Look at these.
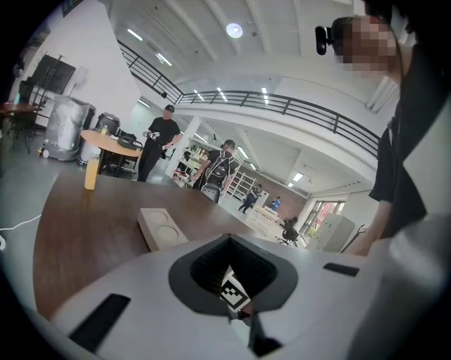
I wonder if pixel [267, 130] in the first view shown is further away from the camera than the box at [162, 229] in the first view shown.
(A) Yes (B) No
A
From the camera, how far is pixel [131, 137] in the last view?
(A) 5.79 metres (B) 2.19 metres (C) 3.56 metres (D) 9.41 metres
B
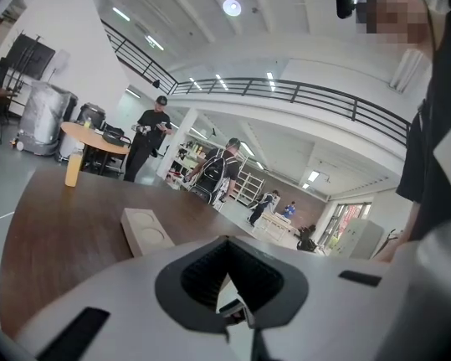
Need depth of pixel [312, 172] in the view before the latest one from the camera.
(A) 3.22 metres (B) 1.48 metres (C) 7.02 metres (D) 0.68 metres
A
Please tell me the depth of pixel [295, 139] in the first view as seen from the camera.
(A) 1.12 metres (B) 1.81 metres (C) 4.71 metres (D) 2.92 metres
B
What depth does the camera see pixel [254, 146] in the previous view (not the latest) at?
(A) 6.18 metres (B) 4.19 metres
B
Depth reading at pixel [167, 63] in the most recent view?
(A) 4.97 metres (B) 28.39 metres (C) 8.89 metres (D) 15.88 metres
A
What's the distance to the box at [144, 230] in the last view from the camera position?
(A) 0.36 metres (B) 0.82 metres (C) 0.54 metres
A
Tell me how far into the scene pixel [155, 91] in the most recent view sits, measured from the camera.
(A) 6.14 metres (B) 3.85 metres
B
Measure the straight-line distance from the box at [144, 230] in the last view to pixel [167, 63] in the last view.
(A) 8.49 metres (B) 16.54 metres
A
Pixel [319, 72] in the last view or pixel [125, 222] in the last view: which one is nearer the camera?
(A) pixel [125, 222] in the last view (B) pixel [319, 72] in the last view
A
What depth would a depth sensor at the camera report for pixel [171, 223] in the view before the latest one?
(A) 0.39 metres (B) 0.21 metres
A
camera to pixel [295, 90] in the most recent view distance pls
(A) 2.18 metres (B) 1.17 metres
A
